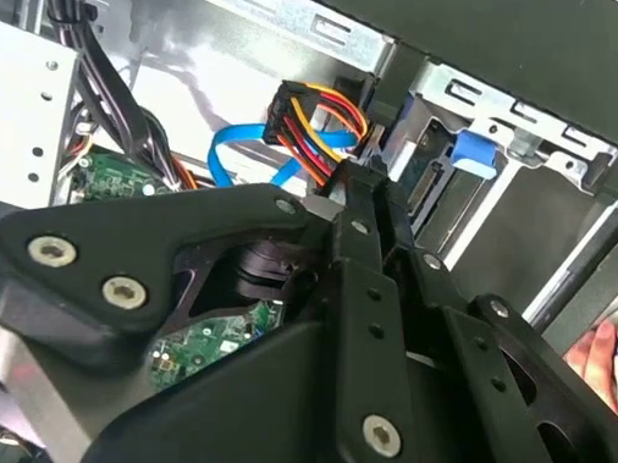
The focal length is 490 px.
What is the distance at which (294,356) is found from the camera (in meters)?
0.079

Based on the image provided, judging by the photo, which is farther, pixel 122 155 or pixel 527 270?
pixel 122 155

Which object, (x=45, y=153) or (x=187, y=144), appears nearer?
(x=45, y=153)

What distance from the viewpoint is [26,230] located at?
0.237ft

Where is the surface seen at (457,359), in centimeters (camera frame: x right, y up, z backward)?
(2.7, -2.3, -8.7)

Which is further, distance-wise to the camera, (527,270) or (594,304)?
(527,270)

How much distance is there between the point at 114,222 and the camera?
0.268ft

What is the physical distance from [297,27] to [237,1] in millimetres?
18

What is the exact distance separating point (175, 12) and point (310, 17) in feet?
0.610

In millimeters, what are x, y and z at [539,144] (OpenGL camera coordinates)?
(87, 33, -178)

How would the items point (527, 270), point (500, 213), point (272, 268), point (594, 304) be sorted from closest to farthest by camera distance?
point (272, 268), point (594, 304), point (527, 270), point (500, 213)

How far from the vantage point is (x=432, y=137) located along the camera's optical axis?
0.186 m

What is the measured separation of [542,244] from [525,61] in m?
0.114

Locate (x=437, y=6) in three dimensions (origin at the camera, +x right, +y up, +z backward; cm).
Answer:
(3.7, 6.5, -13.7)

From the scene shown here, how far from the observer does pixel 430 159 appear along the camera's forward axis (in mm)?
186

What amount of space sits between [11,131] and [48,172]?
0.017m

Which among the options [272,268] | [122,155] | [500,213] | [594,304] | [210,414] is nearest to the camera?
[210,414]

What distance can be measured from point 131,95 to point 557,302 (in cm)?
19.6

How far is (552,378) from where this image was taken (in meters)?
0.099

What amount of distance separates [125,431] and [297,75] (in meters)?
0.288

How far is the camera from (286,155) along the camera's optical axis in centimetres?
34.3

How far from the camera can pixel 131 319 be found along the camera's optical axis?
67 mm

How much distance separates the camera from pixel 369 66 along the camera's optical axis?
0.149 metres
